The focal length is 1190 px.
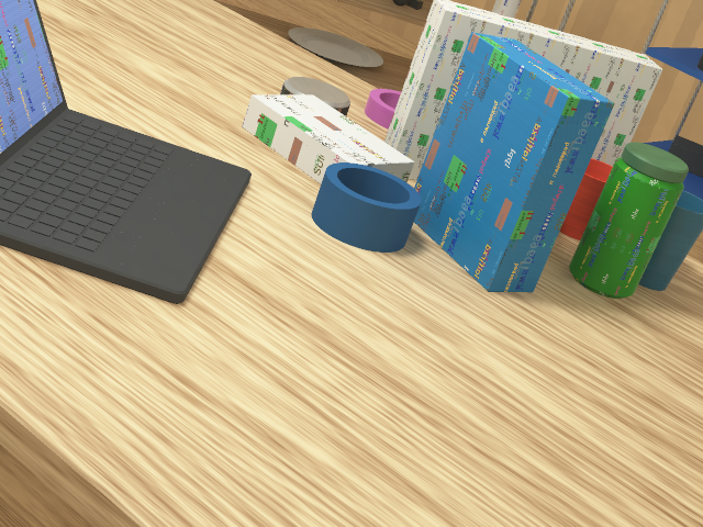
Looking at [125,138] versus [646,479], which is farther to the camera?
[125,138]

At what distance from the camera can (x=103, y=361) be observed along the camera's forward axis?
844 millimetres

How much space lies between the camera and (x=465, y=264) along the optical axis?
46.80 inches

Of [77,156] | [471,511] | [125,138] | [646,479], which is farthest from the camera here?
[125,138]

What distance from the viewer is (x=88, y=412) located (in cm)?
78.5

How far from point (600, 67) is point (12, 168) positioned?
2.182ft

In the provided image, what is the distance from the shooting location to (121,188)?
3.542 feet

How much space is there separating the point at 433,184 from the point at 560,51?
23.4 cm

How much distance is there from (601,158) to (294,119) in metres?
0.37

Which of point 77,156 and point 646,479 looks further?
point 77,156

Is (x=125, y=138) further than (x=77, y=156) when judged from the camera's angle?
Yes

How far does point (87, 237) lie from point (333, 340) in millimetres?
218

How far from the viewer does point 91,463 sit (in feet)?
2.42

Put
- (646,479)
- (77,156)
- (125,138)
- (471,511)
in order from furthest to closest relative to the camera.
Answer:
(125,138) → (77,156) → (646,479) → (471,511)

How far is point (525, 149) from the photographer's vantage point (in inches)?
44.10

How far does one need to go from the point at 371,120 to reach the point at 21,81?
0.53m

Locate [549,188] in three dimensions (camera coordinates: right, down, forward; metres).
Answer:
(0.186, -0.071, 1.126)

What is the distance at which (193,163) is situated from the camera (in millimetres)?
1185

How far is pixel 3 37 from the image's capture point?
1083 mm

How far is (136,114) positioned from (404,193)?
0.31 metres

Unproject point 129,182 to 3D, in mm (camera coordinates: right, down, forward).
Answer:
(-205, -74, 1094)

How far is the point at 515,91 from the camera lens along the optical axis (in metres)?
1.13

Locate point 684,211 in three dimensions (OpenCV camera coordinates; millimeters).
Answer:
(347, -54, 1253)
